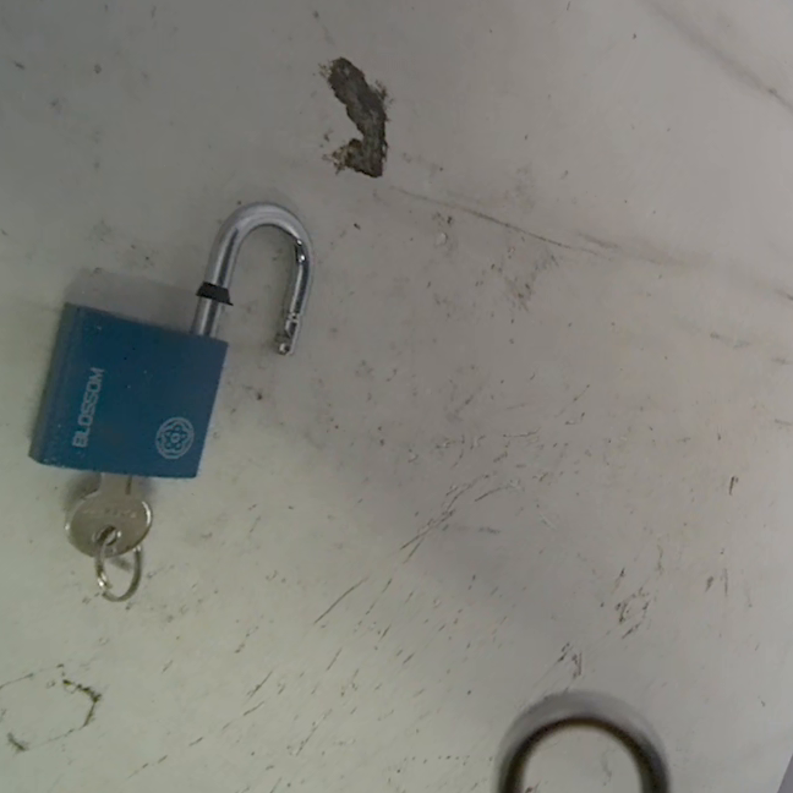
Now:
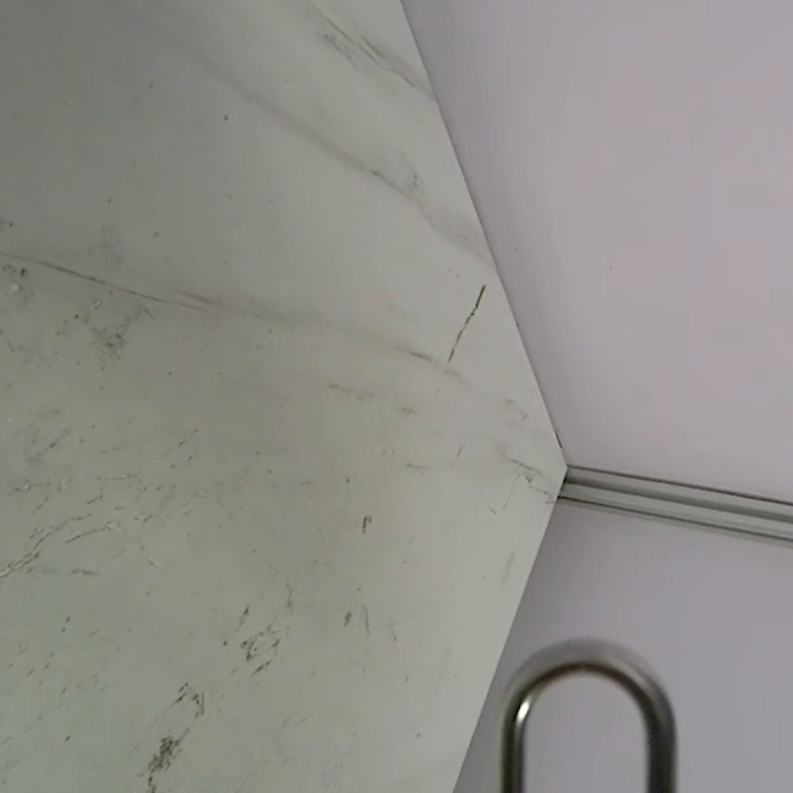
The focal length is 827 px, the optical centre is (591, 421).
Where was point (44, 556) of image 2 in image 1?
[457, 514]
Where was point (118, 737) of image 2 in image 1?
[510, 693]
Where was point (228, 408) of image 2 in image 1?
[618, 361]
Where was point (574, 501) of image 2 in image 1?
out of view
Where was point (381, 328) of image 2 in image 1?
[762, 270]
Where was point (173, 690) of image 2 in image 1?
[556, 649]
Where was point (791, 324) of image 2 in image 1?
out of view
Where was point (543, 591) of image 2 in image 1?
out of view
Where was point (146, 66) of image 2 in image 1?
out of view
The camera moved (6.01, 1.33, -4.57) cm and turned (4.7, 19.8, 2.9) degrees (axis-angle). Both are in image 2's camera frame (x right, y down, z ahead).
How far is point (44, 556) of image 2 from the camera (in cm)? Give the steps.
In image 1: (457, 514)
Lens distortion: small, but non-square pixels can throw off triangulation
Depth by eye ~ 31.6 cm
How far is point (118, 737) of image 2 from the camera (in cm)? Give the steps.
In image 1: (510, 693)
Lens distortion: small, but non-square pixels can throw off triangulation
Depth by eye ~ 36.0 cm
